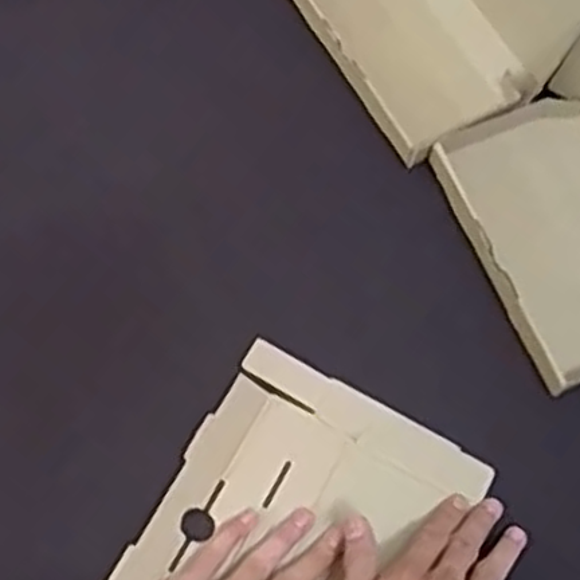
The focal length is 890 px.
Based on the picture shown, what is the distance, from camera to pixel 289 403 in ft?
2.03

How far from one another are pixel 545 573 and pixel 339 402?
0.18 meters

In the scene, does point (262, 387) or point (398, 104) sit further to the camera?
point (398, 104)

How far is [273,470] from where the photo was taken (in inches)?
23.75

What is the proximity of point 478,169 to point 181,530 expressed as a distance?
338 millimetres

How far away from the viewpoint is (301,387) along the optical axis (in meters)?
0.63

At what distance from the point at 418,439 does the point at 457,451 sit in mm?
27

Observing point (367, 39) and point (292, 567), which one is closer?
point (292, 567)

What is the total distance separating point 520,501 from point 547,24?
36.7cm

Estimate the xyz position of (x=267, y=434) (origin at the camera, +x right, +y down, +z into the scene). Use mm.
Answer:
(-15, 98, 612)

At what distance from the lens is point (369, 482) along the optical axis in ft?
1.97

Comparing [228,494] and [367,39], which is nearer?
[228,494]

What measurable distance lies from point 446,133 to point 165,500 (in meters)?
0.34

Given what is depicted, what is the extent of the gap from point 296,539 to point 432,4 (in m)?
0.45

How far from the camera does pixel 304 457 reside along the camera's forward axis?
607mm

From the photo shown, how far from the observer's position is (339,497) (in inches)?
23.43

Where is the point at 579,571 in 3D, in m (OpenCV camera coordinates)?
(0.200, 0.194, 0.620)

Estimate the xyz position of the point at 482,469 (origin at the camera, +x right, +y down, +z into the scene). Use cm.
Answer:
(13.0, 12.1, 60.5)

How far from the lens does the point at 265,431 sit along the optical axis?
612mm

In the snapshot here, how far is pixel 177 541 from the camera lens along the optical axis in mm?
581

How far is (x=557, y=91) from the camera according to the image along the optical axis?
690 mm
